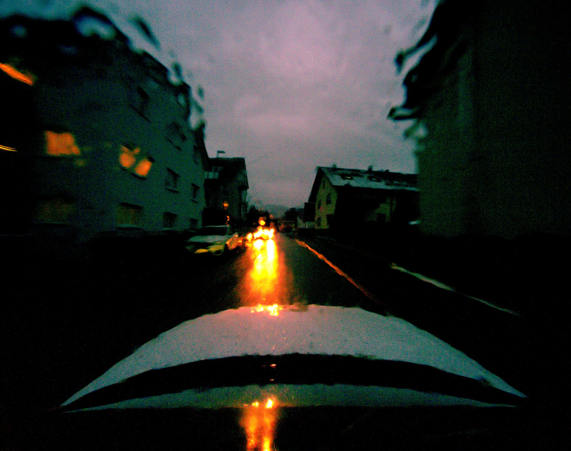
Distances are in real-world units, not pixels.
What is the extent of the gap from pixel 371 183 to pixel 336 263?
23.9 meters

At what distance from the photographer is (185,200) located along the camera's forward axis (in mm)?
14945

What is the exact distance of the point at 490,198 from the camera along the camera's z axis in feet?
17.6

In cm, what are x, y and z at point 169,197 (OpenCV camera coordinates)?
(-722, -161, 1284)

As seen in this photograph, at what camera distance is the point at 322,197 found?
33.4 meters

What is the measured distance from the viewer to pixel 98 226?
798 cm

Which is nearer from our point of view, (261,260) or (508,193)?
(508,193)

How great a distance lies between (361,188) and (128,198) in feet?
83.5

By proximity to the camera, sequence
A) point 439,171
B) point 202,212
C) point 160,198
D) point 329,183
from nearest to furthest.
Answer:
point 439,171 < point 160,198 < point 202,212 < point 329,183

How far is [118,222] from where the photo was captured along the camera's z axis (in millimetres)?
8910

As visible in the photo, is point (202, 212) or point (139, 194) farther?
point (202, 212)

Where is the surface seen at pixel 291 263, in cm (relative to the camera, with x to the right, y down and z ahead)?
(10, 163, 902)

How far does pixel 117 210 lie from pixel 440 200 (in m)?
12.4

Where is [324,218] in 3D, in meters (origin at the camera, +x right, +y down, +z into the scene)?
(5.26, -0.89, 32.47)

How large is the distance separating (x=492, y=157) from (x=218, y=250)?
9.60 meters

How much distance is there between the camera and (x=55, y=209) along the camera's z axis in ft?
26.6

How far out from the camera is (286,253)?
12.3 m

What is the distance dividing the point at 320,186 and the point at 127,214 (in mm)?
28282

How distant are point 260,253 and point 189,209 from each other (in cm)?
713

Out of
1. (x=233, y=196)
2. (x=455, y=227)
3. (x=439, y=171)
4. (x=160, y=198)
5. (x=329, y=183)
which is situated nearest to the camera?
(x=455, y=227)

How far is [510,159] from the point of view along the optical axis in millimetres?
4876

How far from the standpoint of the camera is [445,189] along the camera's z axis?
7.03 m

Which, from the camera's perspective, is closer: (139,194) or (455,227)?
(455,227)
